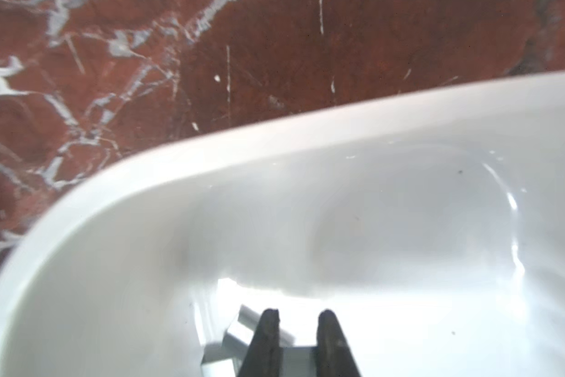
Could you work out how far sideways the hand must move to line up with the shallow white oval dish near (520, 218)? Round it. With respect to the gripper tips, the lateral displacement of the shallow white oval dish is 3 in to the right.
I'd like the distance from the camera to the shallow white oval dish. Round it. By my estimate, the shallow white oval dish is 5 in from the camera.
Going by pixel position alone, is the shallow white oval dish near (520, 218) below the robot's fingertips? No.
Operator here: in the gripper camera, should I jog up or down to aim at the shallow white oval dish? In my own camera frame, to point at the shallow white oval dish I have to go up.
